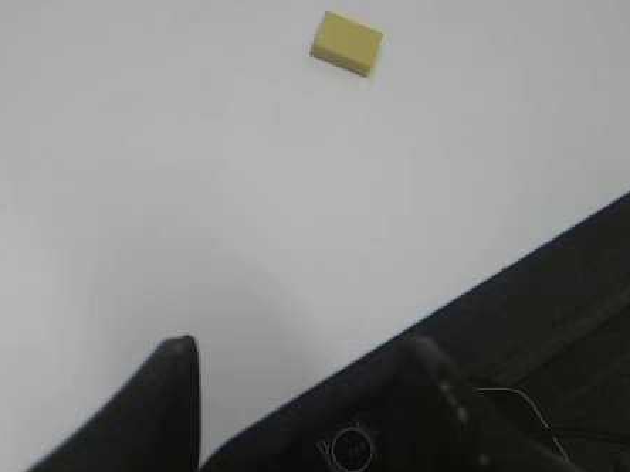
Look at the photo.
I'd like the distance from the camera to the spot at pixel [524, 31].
Roughly 0.375 m.
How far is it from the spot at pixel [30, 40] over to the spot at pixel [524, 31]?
Around 0.251 m, point to point.
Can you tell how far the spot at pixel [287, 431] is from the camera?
It's roughly 0.974 m from the lens.
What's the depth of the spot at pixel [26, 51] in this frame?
Roughly 0.312 m.
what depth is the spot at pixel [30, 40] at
0.314 m or so.
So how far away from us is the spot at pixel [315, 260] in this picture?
0.317 m, roughly.
